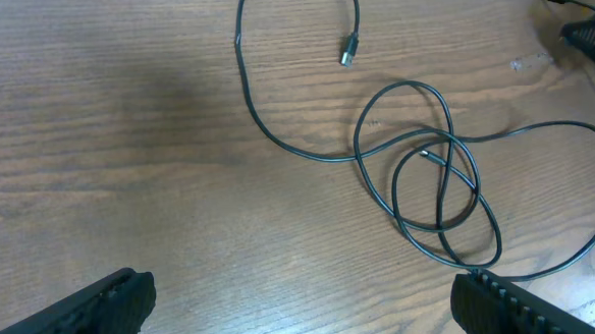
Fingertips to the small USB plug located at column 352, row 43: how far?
311 mm.
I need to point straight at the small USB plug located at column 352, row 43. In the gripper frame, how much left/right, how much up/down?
Right: 49 mm, up: 40 mm.
